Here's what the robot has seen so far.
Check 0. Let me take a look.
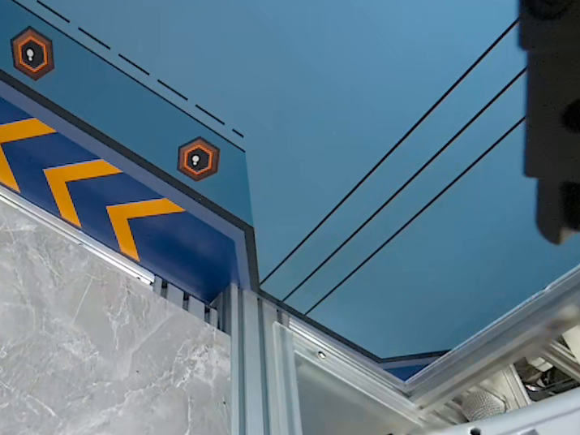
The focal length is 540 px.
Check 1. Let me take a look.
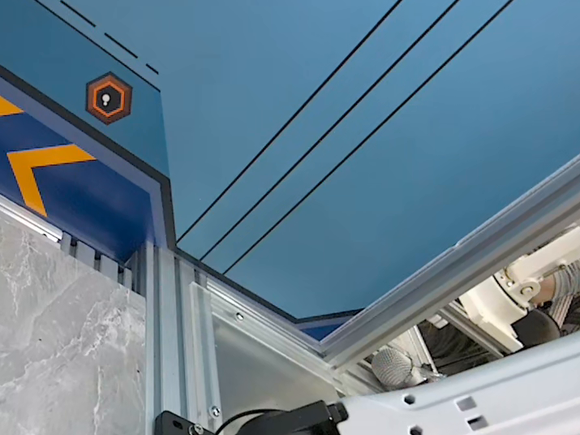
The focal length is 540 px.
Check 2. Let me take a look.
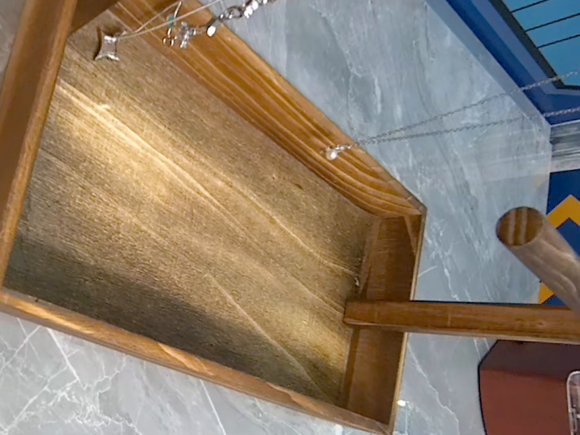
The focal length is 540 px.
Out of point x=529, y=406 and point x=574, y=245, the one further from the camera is point x=574, y=245.
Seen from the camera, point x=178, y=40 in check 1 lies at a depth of 0.485 metres.
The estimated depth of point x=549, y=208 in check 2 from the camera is 0.861 metres.
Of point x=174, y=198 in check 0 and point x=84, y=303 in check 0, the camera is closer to point x=84, y=303 in check 0.
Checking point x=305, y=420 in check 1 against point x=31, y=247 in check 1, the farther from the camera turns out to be point x=31, y=247 in check 1.
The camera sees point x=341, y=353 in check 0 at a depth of 0.735 metres.
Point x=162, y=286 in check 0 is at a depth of 0.619 metres.
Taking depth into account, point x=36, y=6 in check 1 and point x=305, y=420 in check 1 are 0.370 metres apart.
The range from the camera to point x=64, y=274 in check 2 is 0.227 metres.
